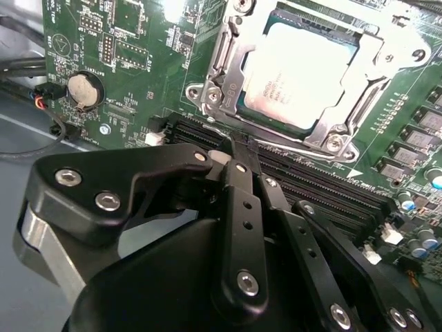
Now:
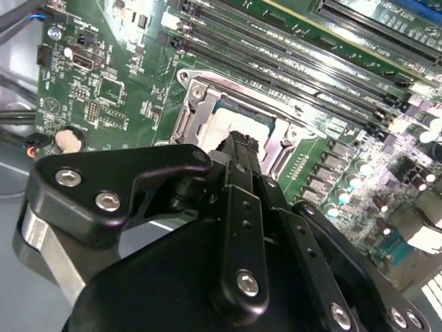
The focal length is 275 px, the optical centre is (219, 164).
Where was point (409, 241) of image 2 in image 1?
out of view
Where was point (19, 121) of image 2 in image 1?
[33, 71]
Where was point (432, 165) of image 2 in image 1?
out of view
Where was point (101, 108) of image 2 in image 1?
[118, 42]
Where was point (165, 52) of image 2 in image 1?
out of view
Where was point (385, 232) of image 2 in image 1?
out of view
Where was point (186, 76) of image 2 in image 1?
out of view
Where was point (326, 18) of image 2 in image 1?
out of view
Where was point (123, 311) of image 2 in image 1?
on the gripper
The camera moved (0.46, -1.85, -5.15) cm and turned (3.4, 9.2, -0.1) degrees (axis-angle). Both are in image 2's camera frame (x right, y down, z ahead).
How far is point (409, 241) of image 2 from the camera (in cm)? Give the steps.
In image 1: out of view, so can't triangulate
Depth by eye ≈ 18.7 cm
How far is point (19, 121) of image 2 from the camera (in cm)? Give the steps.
In image 1: (33, 71)
Lens distortion: small
With the camera's turn undone = (33, 71) rotated by (-3.4, -9.2, 0.1) degrees = (-35, 77)
Shift in x = -35 - 19 = -54 px
Pixels from centre = -35 - 219 = -254 px
Depth = (focal length · move right - pixels from centre · move ahead) / shift = (275 · 0.46 - (-254) · (-5.15)) / (-54) = (126.5 - 1308.1) / (-54) = -1181.6 / (-54) = 21.9 cm
